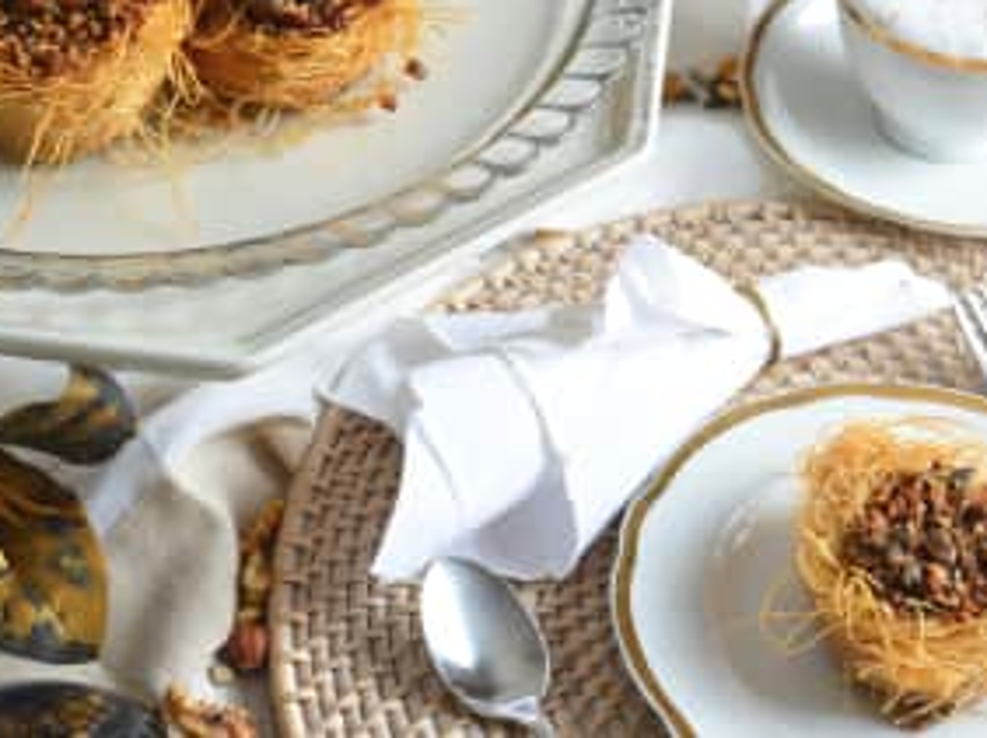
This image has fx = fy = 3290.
the white saucer near column 929, row 190 camera range:
45 inches
